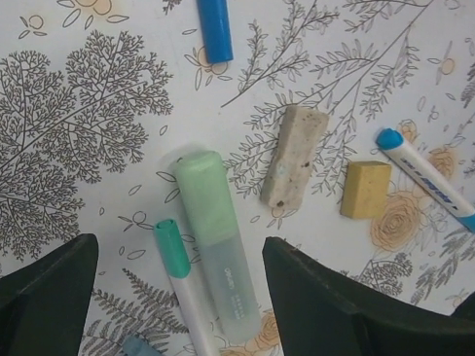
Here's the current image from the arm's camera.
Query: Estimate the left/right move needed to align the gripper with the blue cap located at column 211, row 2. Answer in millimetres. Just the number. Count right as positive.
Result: 13
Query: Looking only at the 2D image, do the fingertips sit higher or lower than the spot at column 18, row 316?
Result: higher
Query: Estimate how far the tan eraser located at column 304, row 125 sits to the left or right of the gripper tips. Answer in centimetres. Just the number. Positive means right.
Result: 6.3
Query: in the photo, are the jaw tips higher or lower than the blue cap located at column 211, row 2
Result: lower
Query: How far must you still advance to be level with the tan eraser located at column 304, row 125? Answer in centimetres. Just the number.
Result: 7.1
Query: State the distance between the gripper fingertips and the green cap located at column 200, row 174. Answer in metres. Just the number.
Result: 0.042
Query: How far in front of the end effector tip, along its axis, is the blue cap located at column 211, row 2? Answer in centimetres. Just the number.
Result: 9.2
